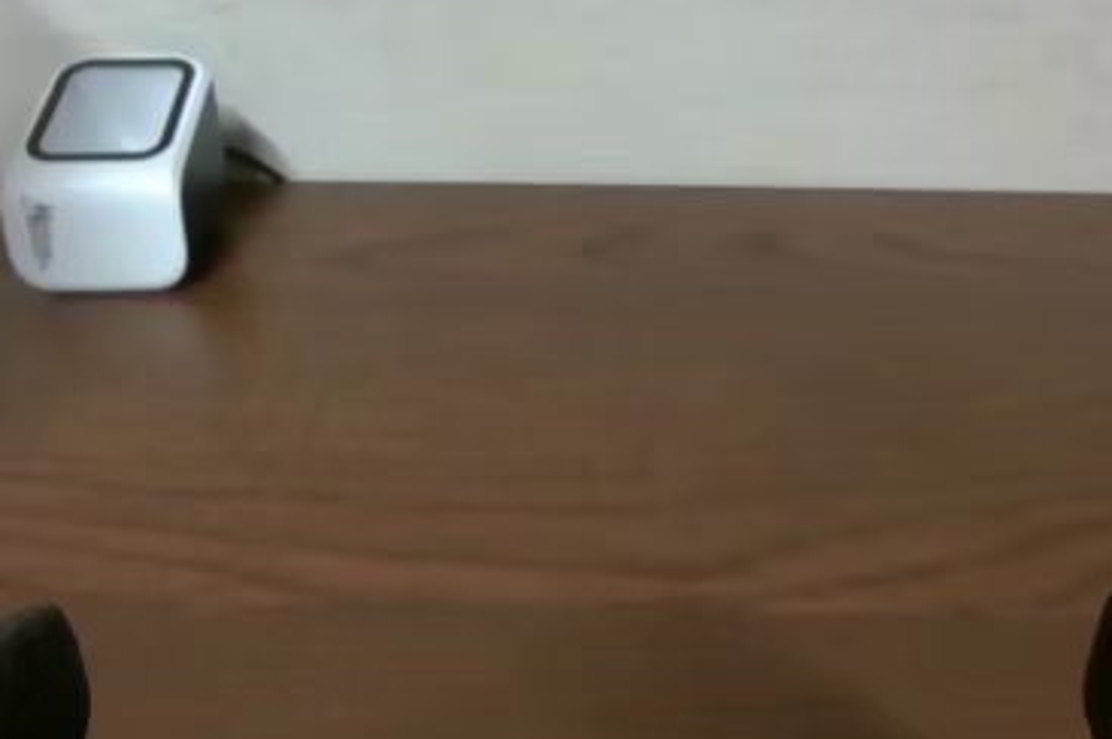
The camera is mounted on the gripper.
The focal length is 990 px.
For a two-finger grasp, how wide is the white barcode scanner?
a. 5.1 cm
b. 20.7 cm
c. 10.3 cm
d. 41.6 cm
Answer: c. 10.3 cm
